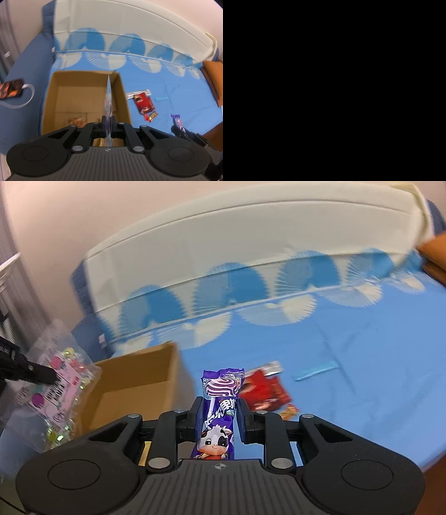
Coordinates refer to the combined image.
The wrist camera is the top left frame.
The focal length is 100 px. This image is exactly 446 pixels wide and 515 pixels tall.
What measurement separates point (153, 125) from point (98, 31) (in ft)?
1.987

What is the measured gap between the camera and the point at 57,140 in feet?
0.208

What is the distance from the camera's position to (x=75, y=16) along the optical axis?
0.453 metres

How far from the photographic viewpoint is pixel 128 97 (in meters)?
0.518

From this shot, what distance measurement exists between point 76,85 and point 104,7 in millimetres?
473

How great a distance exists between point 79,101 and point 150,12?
68.0 cm

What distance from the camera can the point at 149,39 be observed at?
0.623m

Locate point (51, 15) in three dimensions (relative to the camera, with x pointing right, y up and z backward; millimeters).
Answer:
(-327, 445, -399)

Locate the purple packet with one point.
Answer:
(177, 121)

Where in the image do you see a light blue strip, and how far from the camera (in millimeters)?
(161, 99), 546 millimeters

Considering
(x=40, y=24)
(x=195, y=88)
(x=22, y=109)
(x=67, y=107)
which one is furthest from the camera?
(x=195, y=88)

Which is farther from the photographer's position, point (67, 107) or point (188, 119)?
point (188, 119)

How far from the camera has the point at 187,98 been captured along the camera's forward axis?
0.585 metres

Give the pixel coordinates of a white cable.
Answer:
[32,94]

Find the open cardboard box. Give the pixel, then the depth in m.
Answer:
[122,89], 0.390 m

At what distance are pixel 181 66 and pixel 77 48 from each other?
0.892 metres

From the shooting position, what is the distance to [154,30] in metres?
0.570

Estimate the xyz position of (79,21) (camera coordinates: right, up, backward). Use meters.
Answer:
(-0.167, 0.413, -0.483)

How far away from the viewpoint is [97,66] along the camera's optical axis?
610mm

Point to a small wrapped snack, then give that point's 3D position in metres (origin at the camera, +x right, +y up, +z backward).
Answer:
(78,119), at (-0.115, -0.101, -0.368)

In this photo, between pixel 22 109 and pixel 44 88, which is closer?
pixel 22 109

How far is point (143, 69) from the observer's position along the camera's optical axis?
0.652 metres

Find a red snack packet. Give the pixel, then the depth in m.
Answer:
(145,104), 0.499 m
